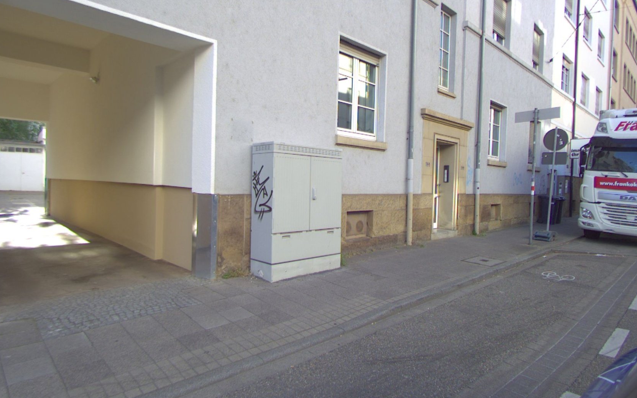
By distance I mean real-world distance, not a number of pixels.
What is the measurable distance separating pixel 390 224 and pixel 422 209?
50.4 inches

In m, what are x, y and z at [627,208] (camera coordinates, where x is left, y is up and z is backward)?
(-8.24, -0.22, -10.46)

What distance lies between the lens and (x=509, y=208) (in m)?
12.8

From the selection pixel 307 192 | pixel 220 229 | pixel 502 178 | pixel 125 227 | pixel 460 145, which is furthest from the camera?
pixel 502 178

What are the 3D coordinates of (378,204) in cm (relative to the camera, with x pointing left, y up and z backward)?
(-120, -11, -766)

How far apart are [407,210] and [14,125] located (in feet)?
117

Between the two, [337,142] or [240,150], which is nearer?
[240,150]

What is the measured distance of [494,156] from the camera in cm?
1234

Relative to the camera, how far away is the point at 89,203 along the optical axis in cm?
904

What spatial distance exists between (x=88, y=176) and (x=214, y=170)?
18.4 ft

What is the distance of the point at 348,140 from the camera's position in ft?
22.5

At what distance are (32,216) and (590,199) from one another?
16.7 meters

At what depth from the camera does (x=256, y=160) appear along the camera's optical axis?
17.7 feet

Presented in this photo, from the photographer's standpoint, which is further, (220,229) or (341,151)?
(341,151)

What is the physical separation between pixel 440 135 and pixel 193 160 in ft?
20.7

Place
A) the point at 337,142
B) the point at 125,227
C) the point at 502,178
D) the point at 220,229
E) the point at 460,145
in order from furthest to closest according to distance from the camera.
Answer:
the point at 502,178, the point at 460,145, the point at 125,227, the point at 337,142, the point at 220,229

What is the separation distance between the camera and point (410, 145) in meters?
8.41

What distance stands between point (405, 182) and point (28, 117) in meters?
11.8

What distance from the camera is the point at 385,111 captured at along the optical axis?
7735 mm

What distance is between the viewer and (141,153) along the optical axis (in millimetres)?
6500

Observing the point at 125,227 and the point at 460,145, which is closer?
the point at 125,227

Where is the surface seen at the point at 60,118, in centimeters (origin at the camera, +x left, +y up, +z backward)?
(765, 231, -1095)

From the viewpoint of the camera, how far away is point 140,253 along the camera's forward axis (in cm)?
653
